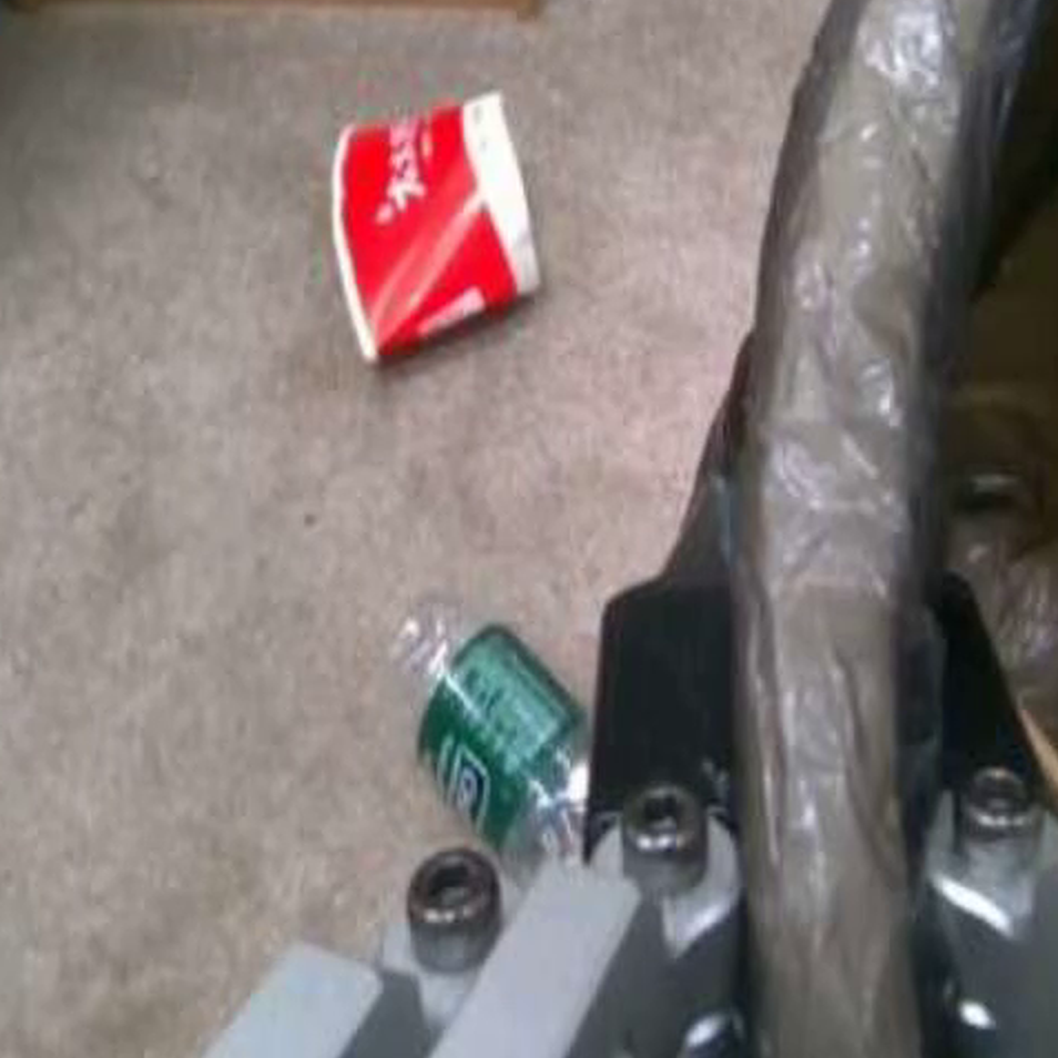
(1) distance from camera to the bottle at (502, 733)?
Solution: 45 centimeters
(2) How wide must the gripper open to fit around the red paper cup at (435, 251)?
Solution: 11 centimeters
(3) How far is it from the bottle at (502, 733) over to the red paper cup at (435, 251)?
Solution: 25 centimeters
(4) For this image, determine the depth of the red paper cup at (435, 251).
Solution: 62 centimeters
